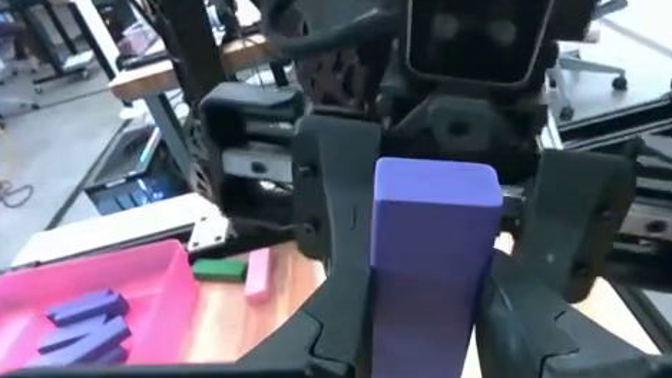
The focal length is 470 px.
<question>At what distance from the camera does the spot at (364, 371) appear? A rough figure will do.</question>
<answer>Approximately 0.08 m</answer>
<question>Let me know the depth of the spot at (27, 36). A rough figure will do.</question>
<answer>Approximately 4.97 m</answer>
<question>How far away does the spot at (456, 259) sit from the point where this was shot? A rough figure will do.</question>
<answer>Approximately 0.09 m</answer>
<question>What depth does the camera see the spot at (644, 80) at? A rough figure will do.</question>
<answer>Approximately 2.23 m</answer>
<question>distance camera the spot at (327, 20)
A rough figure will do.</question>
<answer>Approximately 0.26 m</answer>
